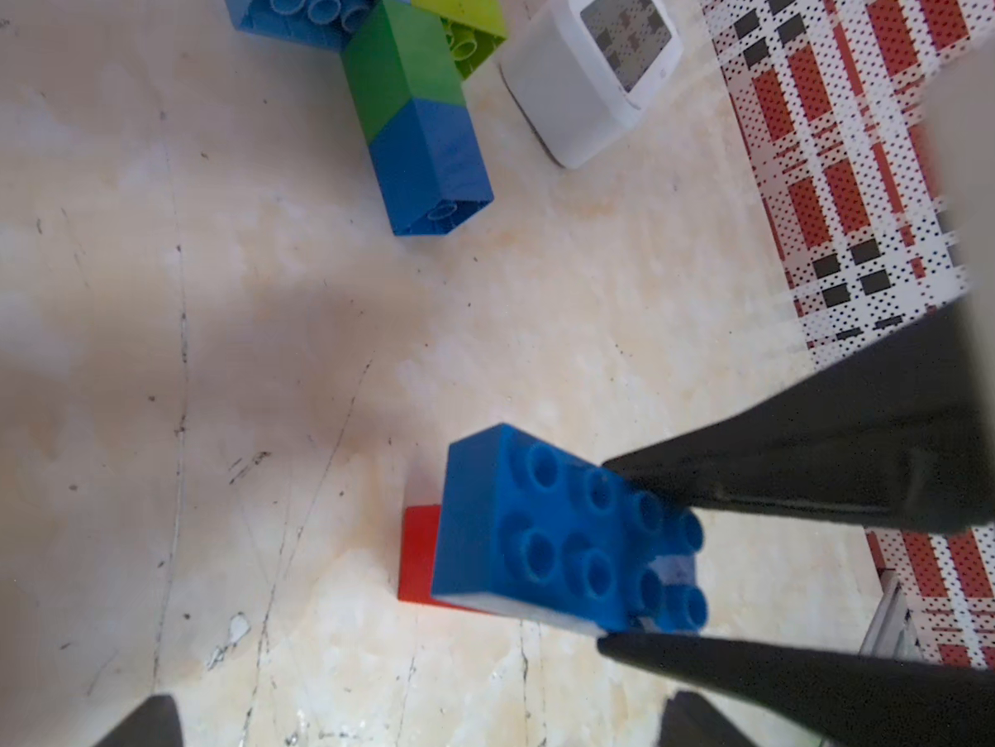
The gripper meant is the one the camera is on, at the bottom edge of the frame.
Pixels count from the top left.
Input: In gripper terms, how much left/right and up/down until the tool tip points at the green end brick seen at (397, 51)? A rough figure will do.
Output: left 1 centimeter, then up 11 centimeters
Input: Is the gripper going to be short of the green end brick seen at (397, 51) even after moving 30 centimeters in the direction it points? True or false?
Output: false
